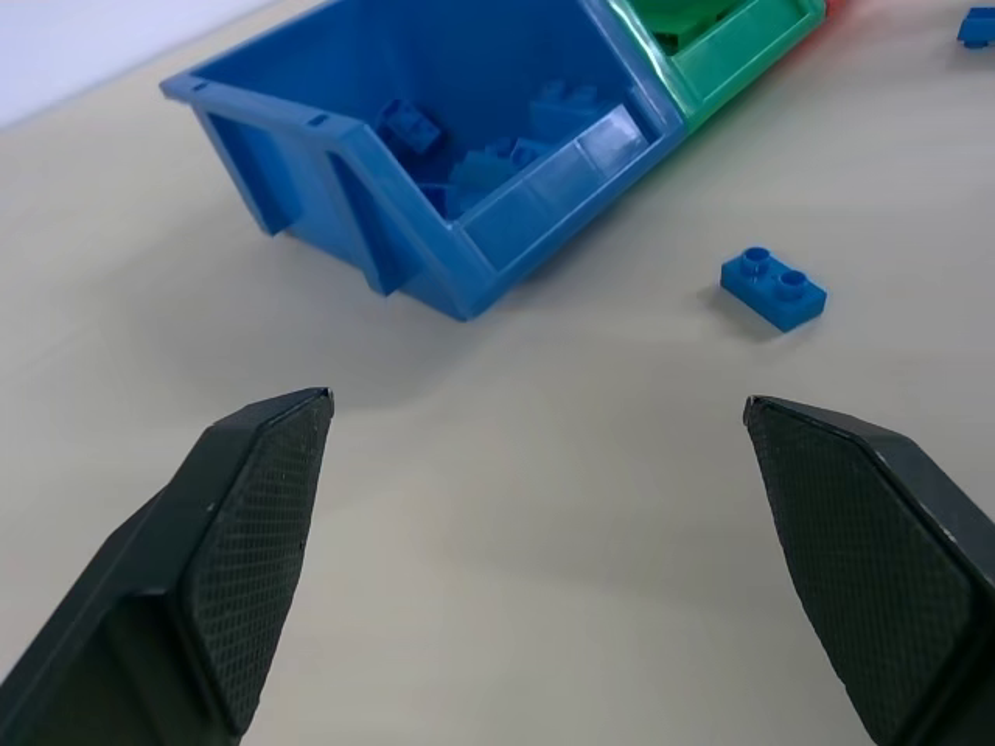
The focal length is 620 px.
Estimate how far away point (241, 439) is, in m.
0.07
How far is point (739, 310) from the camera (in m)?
0.21
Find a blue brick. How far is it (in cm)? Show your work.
Position in the image: (779, 291)
Edge pixels: (734, 260), (813, 317)
Size in pixels = √((813 - 734)² + (317 - 260)²) = 97 px
Real size ≈ 3.3 cm
Distance = focal length · real size / size in pixels = 620 · 3.3 / 97 = 21.1 cm
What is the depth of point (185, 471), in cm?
6.8
